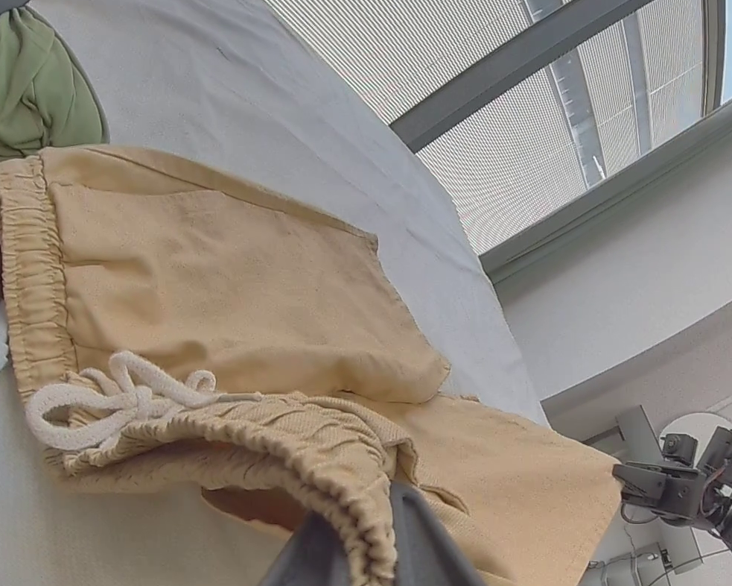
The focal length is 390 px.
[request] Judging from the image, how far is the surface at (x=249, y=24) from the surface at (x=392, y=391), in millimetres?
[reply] Around 719 millimetres.
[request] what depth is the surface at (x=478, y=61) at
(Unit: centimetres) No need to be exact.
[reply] Approximately 135 centimetres.
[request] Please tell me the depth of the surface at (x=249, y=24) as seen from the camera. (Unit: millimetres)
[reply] Roughly 635 millimetres from the viewpoint.
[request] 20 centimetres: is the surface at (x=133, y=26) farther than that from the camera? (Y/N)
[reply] Y
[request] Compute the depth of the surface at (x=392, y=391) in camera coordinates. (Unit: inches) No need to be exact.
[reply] That's 14 inches.
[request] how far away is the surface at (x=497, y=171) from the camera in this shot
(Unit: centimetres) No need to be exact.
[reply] It's 171 centimetres away.
